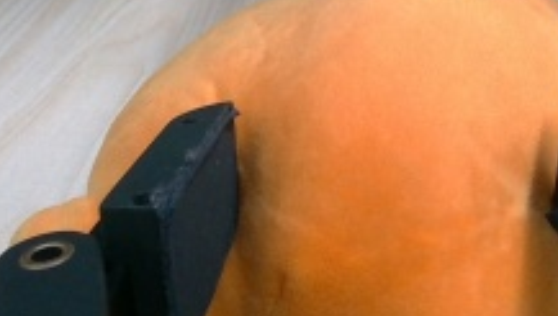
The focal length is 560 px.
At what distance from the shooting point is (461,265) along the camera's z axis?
3.42 inches

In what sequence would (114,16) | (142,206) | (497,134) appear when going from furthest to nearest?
(114,16)
(497,134)
(142,206)

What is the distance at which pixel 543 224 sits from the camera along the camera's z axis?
90mm

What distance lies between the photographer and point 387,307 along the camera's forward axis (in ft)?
0.286

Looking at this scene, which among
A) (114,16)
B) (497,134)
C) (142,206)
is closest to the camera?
(142,206)

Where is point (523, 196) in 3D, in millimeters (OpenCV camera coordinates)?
(41, 6, 89)

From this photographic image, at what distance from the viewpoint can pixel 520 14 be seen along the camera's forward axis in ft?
0.320

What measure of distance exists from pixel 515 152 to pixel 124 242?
62mm

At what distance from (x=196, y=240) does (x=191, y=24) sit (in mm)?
193

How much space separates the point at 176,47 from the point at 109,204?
0.186 m

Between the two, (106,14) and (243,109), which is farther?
(106,14)

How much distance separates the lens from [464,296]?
8.7 centimetres

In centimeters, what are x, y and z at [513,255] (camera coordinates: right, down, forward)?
(3.8, 1.6, 8.8)

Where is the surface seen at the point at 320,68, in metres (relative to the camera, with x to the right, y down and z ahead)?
(0.007, -0.015, 0.092)

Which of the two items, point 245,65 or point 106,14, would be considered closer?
point 245,65

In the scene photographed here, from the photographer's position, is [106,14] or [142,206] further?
[106,14]

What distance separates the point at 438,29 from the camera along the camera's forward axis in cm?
9.1

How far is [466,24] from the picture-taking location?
0.302 ft

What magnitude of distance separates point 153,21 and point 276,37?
0.170m

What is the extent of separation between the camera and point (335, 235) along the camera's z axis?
88 mm

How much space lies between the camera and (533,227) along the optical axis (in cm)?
8.9

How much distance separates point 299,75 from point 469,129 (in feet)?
0.097

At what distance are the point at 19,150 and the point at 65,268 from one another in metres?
0.170
